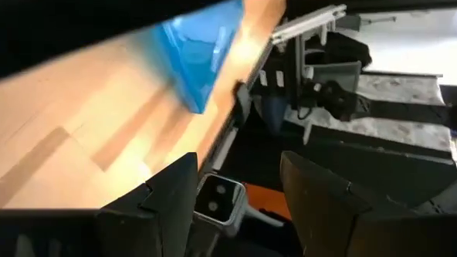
Prompt: How far to the left or right of where the gripper is pointing is the blue case seen at (194, 36)?
Response: 3.2 cm to the left, more or less.

Prompt: What forward distance along the gripper's pointing direction separates the fingertips from the blue case seen at (194, 36)?
Response: 12.9 cm or so.

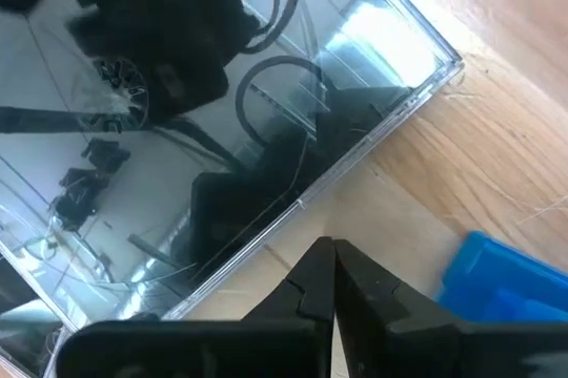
Prompt: How far to the left or right of where the gripper is pointing is the blue case seen at (503, 288)?
Response: 4.5 cm to the right, more or less.

